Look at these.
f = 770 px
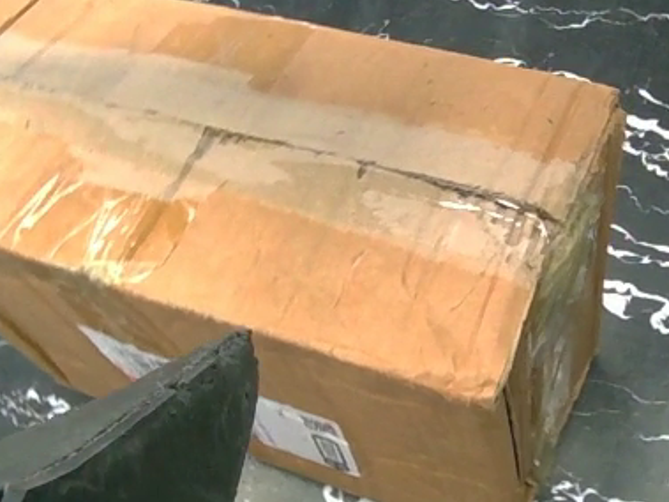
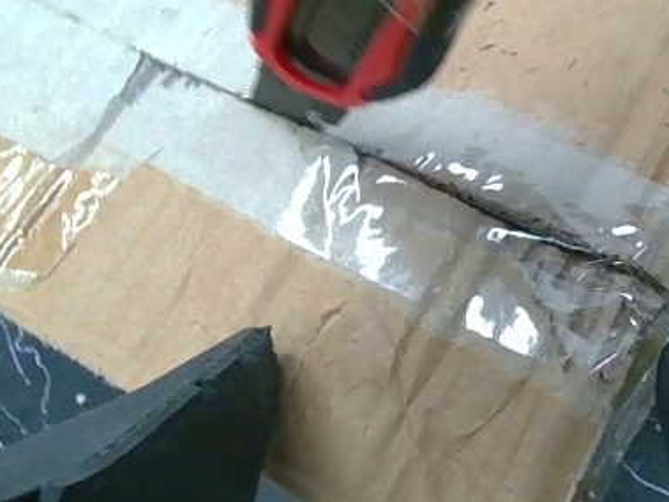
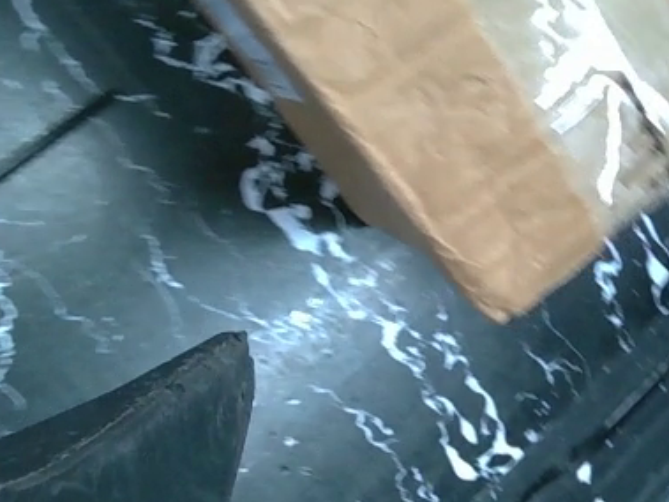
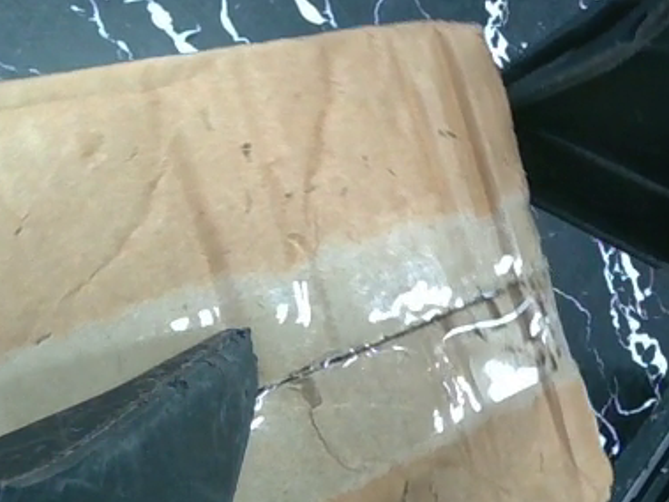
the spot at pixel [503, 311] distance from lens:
0.178 m.
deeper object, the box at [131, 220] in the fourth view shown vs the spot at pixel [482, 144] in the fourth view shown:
The spot at pixel [482, 144] in the fourth view shown.
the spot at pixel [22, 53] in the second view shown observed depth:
0.209 m.
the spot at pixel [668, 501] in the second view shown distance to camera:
0.309 m.
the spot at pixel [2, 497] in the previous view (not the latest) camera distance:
0.079 m.
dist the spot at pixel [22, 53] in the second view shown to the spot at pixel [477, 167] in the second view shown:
0.124 m.
